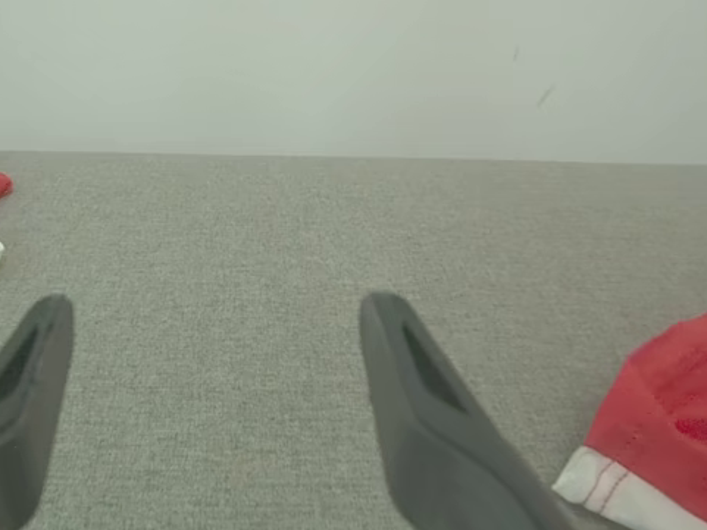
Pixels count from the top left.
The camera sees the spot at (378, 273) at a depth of 34cm.
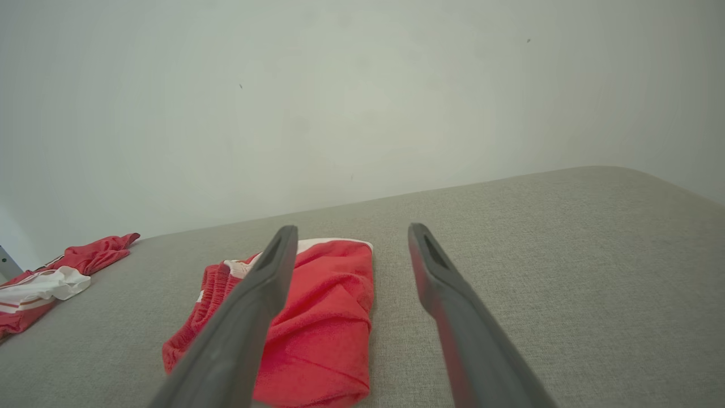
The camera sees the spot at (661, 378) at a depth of 16cm.
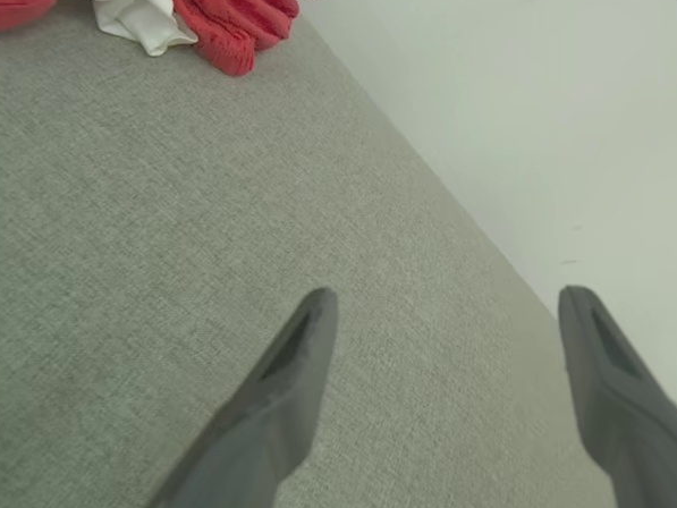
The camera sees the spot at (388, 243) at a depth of 32cm.
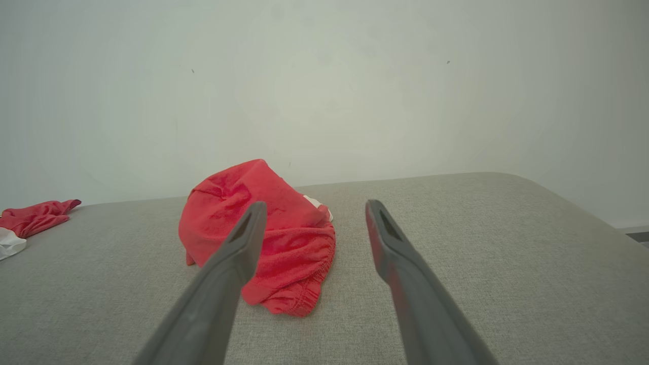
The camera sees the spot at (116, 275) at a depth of 29cm.
